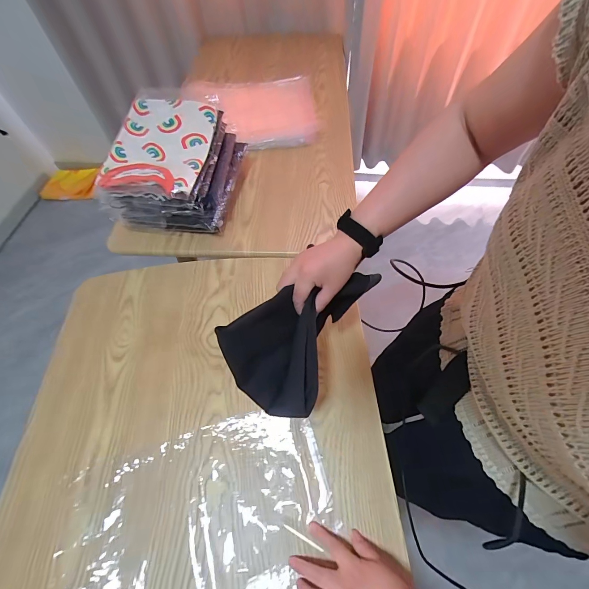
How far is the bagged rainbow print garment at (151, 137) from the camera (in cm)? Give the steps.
Edges: (172, 90), (130, 188)
Physical size: about 22.1 cm
Apparent size = sqrt((172 - 130)^2 + (188 - 90)^2) = 107 px
Focal length: about 300 px
Distance from the camera = focal length * physical size / apparent size = 300 * 22.1 / 107 = 62.0 cm
